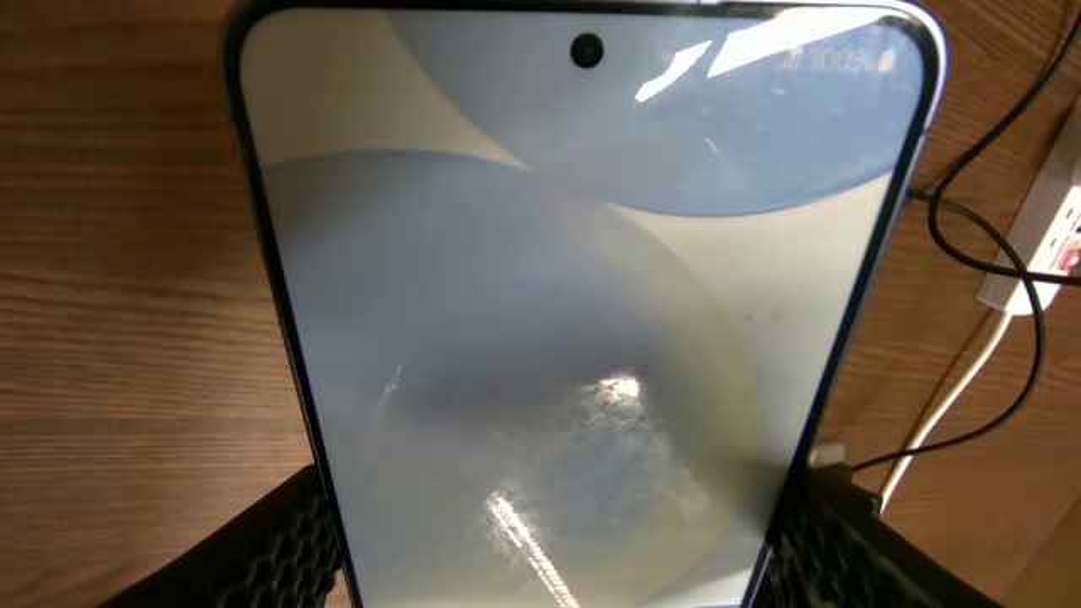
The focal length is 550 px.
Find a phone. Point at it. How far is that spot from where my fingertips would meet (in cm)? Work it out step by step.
Where the fingertips would meet: pixel (536, 499), depth ≈ 9.5 cm
Phone: pixel (576, 184), depth ≈ 6.5 cm
Forward = object depth − fingertip depth = 6.5 − 9.5 = -3.0 cm
Right of the fingertips ≈ 0.5 cm
Down from the fingertips ≈ -4.8 cm
Distance = √(forward² + right² + down²) = √((-3.0)² + 0.5² + (-4.8)²) = 5.7 cm
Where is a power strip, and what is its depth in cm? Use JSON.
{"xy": [1044, 237], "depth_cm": 39.4}
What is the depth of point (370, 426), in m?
0.080
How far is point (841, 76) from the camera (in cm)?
5.9
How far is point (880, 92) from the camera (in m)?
0.060
